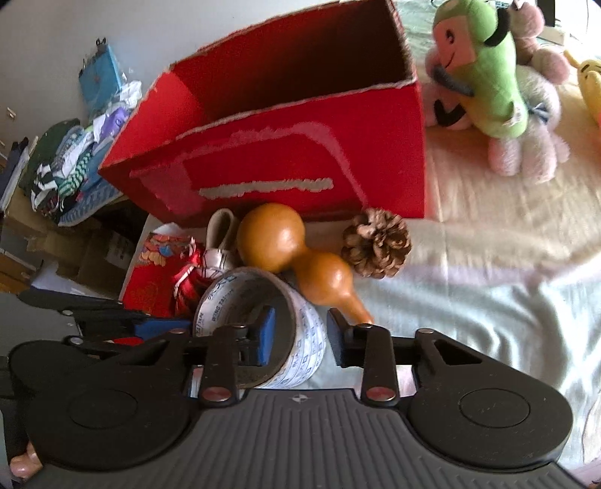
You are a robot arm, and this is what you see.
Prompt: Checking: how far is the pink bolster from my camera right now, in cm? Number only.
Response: Not in view

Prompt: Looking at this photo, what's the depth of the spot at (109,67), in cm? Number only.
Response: 57.9

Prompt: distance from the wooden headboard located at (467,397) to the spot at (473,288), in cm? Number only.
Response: Not in the image

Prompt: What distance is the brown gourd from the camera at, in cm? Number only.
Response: 20.3

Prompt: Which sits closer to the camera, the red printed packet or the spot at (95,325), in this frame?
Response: spot at (95,325)

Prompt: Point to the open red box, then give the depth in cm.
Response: (282,166), 18.5 centimeters

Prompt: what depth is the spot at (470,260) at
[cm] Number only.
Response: 18.7

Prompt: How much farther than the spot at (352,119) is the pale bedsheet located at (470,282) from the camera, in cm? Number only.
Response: 4.2

